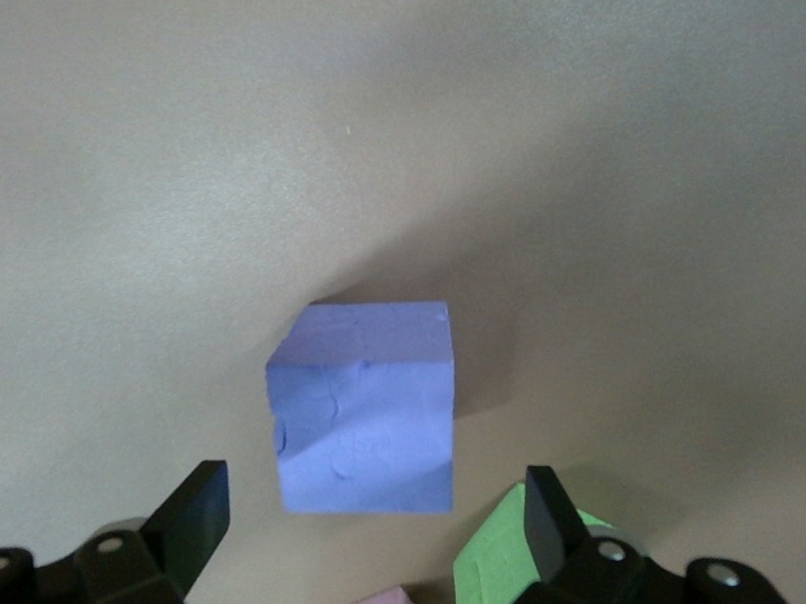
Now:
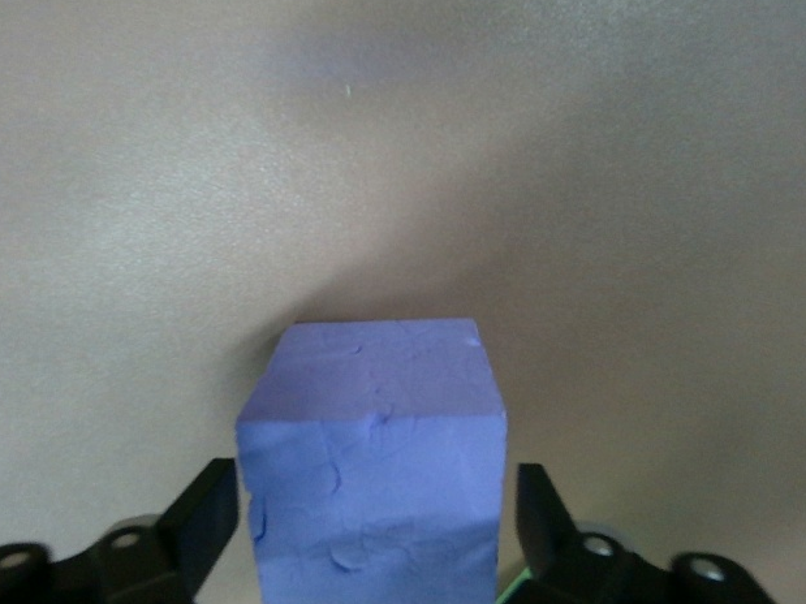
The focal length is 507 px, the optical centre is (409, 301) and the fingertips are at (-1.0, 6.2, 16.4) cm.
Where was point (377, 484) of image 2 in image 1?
[363, 411]
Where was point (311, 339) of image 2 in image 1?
[321, 315]
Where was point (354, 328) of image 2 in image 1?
[354, 308]
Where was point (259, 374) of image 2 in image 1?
[282, 337]
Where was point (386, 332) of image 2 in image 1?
[377, 311]
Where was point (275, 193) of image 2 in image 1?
[294, 205]
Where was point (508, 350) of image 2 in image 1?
[477, 328]
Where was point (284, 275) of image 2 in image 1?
[301, 267]
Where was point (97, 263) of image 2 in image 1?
[161, 258]
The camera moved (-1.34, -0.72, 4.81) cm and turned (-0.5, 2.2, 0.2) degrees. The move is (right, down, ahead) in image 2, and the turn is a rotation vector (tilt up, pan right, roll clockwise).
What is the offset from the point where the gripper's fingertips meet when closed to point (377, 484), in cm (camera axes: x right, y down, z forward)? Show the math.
Same point in image 1: (363, 411)
Lens distortion: small
Without the rotation = (363, 411) rotated by (0.5, -2.2, -0.2) degrees = (344, 407)
Disparity in y = 407 - 484 = -77 px
Pixels from centre = 407 - 301 = 106 px
Depth = (focal length × move down - pixels from centre × move ahead) / disparity = (507 × (-0.72) - 106 × 4.81) / (-77) = (-365.04 - 509.86) / (-77) = -874.9 / (-77) = 11.4 cm
Right of the camera = (x - centre x) × depth / focal length = (377 - 409) × 11.4 / 507 = -0.7 cm
Down from the camera = (y - centre y) × depth / focal length = (484 - 301) × 11.4 / 507 = 4.1 cm
From the fingertips = (right, down, depth) - fingertips = (-0.7, 4.1, 11.4) - (-1.0, 6.2, 16.4) = (0.3, -2.1, -5.0) cm
Is that point where the fingertips would close? no
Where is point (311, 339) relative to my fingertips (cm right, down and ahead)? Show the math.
Same point in image 1: (321, 315)
Lens distortion: small
Without the rotation = (321, 315) rotated by (0.5, -2.2, -0.2) degrees = (301, 311)
Disparity in y = 311 - 339 = -28 px
Pixels from centre = 311 - 301 = 10 px
Depth = (focal length × move down - pixels from centre × move ahead) / disparity = (507 × (-0.72) - 10 × 4.81) / (-28) = (-365.04 - 48.1) / (-28) = -413.14 / (-28) = 14.8 cm
Right of the camera = (x - centre x) × depth / focal length = (311 - 409) × 14.8 / 507 = -2.9 cm
Down from the camera = (y - centre y) × depth / focal length = (339 - 301) × 14.8 / 507 = 1.1 cm
From the fingertips = (right, down, depth) - fingertips = (-2.9, 1.1, 14.8) - (-1.0, 6.2, 16.4) = (-1.9, -5.1, -1.6) cm
Is that point where the fingertips would close? no
